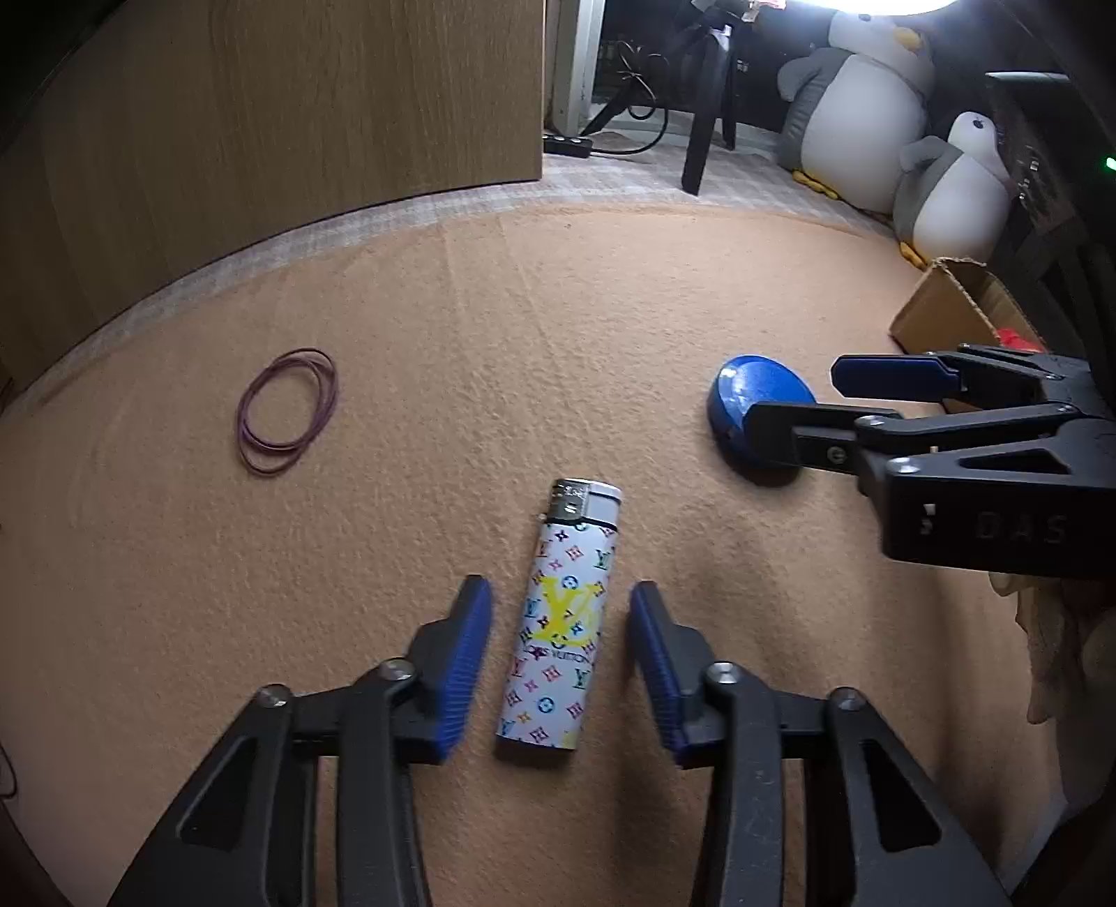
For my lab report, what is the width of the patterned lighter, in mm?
24
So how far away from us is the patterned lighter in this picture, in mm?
117
